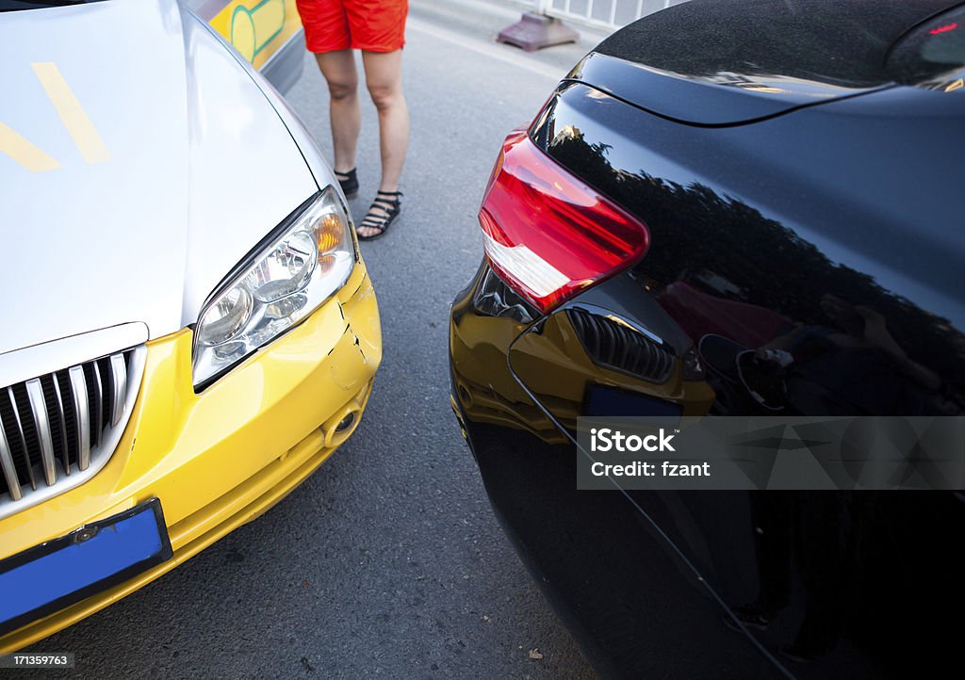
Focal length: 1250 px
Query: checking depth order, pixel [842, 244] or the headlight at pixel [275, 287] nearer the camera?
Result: pixel [842, 244]
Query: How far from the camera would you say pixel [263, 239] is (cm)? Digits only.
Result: 261.2
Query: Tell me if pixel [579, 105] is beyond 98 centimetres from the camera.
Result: Yes.
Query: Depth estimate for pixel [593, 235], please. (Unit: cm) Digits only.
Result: 214.2
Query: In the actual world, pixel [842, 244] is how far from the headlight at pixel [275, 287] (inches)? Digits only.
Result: 47.8
